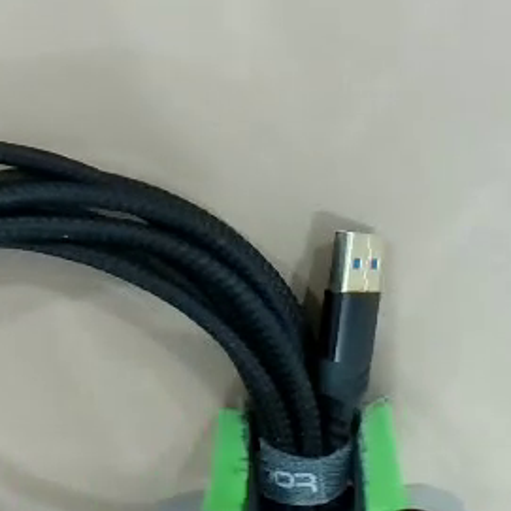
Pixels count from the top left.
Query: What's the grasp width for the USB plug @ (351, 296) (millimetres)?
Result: 11
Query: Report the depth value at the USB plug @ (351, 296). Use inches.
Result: 5.2
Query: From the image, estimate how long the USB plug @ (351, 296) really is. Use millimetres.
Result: 34
